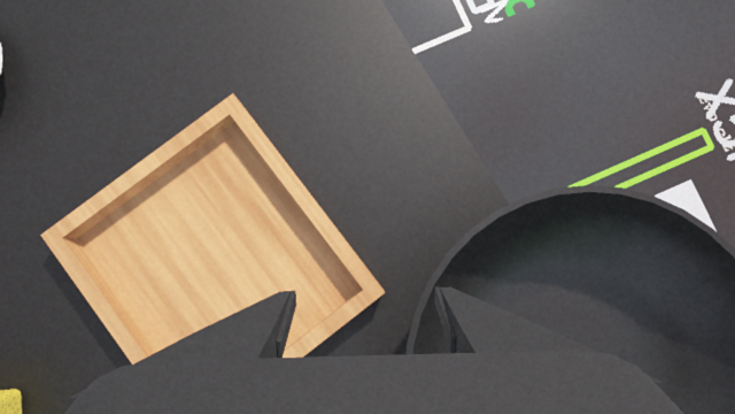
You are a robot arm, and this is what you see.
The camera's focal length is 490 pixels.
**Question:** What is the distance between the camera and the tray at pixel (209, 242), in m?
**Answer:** The camera is 0.258 m from the tray at pixel (209, 242).

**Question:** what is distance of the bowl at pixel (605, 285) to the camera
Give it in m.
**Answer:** Maybe 0.255 m.

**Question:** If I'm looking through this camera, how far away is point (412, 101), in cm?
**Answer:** Looks like 26.8 cm.

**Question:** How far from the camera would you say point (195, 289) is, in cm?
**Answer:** 25.6 cm.

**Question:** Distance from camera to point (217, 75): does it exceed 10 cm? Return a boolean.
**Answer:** true

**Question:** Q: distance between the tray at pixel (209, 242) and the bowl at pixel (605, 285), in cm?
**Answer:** Somewhere around 20.7 cm.

